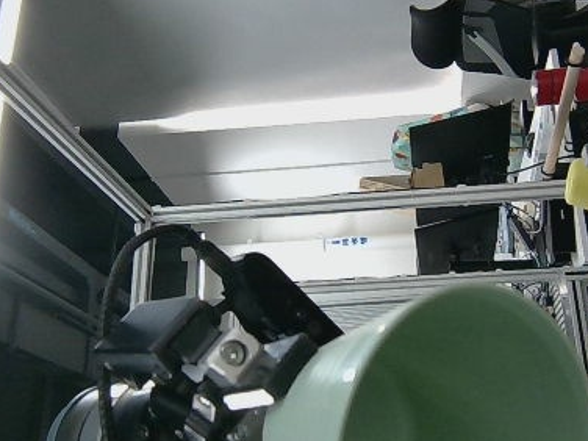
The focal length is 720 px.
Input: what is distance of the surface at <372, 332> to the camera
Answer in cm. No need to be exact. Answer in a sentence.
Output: The z-distance from the camera to the surface at <372, 332> is 20 cm.
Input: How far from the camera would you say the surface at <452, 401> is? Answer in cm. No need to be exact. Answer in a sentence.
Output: The camera sees the surface at <452, 401> at a depth of 27 cm.
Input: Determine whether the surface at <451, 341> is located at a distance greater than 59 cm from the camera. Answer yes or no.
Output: no
